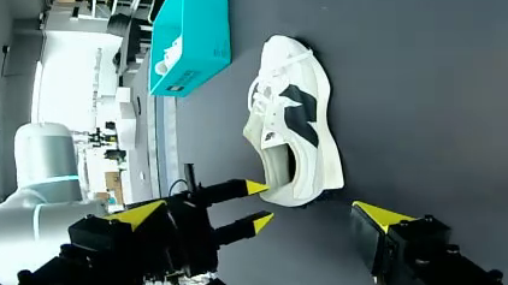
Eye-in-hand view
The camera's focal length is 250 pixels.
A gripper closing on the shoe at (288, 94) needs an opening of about 12cm.
